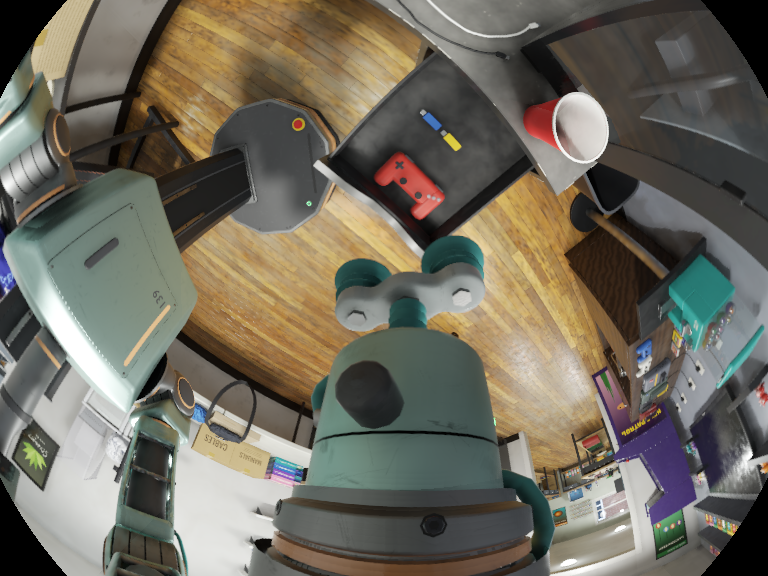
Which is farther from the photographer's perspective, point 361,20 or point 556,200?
point 556,200

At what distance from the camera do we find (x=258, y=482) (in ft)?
5.349

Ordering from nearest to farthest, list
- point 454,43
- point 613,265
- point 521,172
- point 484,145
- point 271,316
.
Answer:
point 454,43 < point 521,172 < point 484,145 < point 613,265 < point 271,316

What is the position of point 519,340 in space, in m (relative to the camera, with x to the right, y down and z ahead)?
(0.978, 0.379, 1.661)

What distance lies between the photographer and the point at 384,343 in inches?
2.56

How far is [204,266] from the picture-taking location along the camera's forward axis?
4.747 ft

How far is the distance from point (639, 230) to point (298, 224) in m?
1.661

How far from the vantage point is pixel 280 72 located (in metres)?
0.788

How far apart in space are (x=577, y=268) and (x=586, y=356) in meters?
1.271

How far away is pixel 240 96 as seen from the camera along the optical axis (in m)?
0.841

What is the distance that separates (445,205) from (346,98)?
0.750 metres

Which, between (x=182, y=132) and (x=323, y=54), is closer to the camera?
(x=323, y=54)

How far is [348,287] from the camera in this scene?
0.401 ft

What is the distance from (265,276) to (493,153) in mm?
1399

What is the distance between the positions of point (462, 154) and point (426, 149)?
0.256ft

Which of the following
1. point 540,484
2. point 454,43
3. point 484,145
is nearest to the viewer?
point 454,43

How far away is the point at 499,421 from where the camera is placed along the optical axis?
98.51 inches

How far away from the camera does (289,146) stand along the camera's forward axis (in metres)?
0.787

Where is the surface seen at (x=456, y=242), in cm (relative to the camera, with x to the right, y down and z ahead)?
(3.4, -2.1, 11.7)

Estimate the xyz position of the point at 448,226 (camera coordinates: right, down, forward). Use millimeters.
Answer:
(143, -136, 547)

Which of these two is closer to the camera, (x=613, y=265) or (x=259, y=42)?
(x=259, y=42)

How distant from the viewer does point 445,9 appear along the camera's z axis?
21.4 centimetres

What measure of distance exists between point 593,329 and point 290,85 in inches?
99.27
